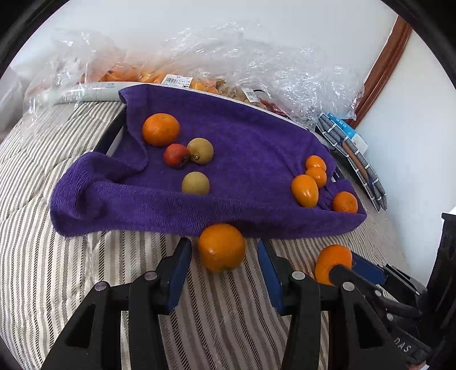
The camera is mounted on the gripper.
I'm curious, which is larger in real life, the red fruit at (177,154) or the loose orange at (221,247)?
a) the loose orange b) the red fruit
a)
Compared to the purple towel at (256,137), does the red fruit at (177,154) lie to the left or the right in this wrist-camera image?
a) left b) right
a)
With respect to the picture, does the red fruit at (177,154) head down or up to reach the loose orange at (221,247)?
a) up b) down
b)
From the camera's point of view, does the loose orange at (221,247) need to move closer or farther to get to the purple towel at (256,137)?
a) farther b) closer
a)
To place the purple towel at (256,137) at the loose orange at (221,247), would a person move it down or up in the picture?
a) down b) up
a)
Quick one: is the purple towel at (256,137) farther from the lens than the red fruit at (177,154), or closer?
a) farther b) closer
a)
